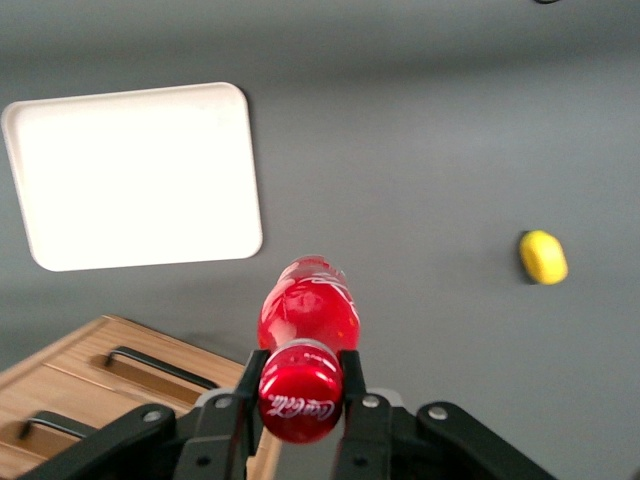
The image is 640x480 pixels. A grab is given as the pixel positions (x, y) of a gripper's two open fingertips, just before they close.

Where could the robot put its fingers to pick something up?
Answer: [[518, 259], [563, 241]]

